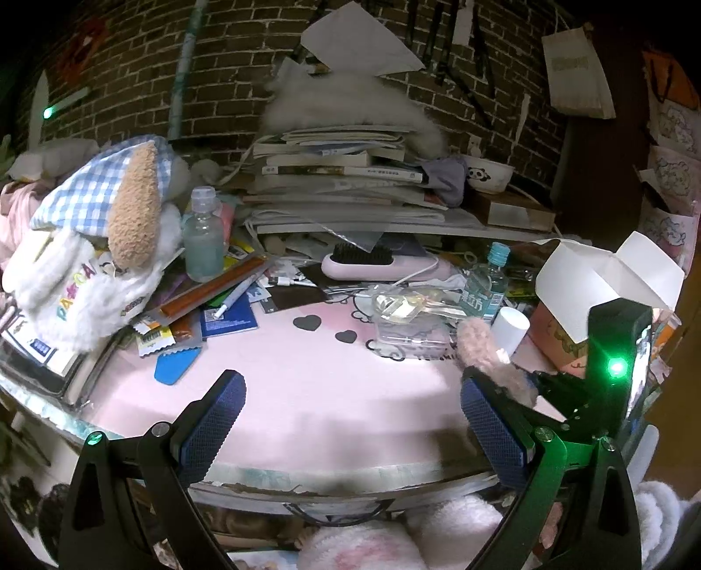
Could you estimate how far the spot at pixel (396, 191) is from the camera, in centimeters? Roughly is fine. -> about 39 cm
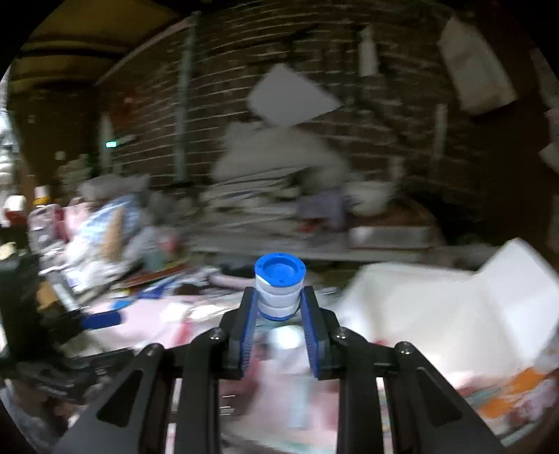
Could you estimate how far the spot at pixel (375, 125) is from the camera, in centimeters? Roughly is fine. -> about 57 cm
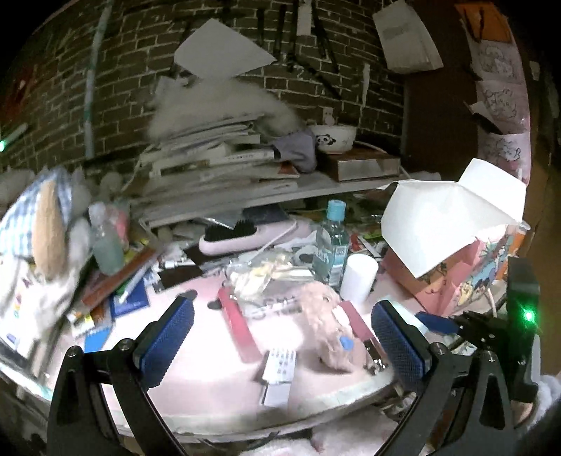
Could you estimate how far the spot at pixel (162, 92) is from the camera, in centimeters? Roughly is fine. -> about 41 cm
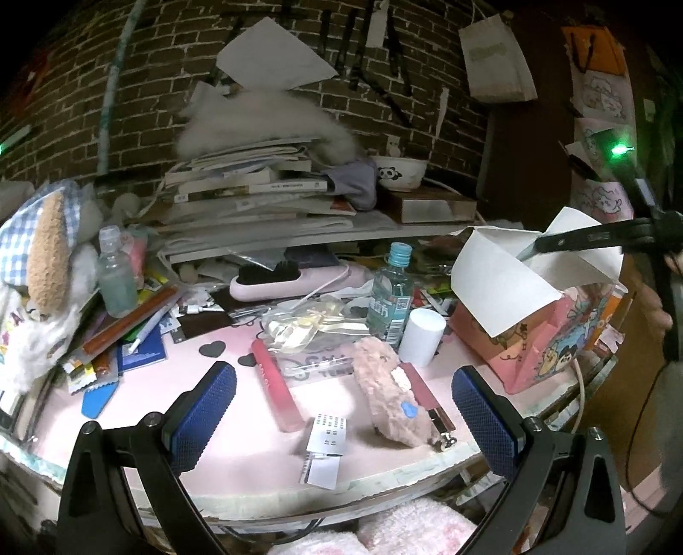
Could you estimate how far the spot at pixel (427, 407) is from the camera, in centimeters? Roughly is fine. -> about 19 cm
